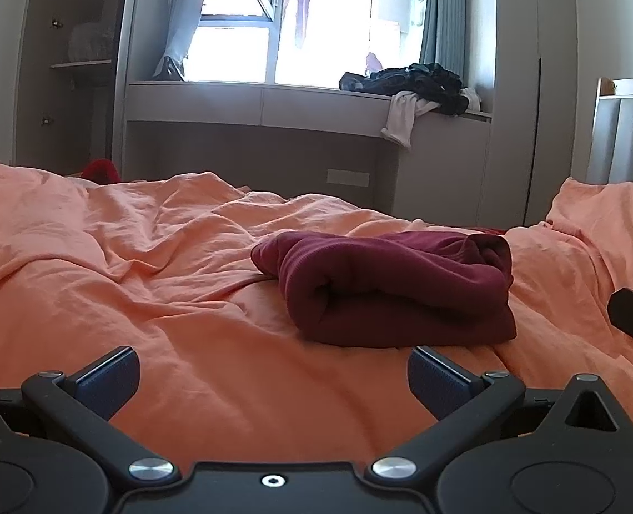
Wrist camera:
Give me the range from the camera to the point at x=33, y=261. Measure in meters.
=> 0.31
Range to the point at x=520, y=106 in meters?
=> 1.81
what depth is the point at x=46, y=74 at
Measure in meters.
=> 1.67
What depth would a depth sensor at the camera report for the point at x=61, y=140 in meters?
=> 1.94
